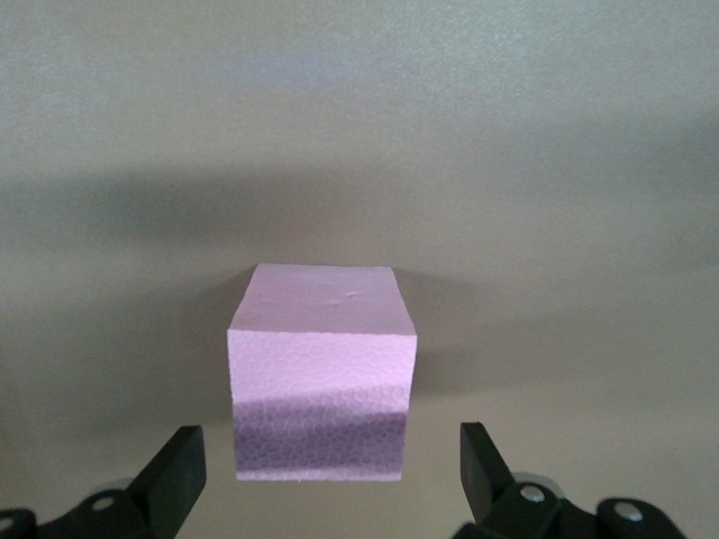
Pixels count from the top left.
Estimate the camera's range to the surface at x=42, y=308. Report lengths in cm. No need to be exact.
approximately 19 centimetres
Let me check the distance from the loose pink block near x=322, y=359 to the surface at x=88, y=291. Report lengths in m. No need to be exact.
approximately 0.12 metres
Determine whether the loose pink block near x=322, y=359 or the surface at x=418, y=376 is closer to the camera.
the loose pink block near x=322, y=359
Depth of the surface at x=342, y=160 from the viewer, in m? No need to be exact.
approximately 0.17 metres
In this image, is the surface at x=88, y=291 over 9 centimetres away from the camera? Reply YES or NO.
YES
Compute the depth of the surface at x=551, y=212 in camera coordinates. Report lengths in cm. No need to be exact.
approximately 18 centimetres
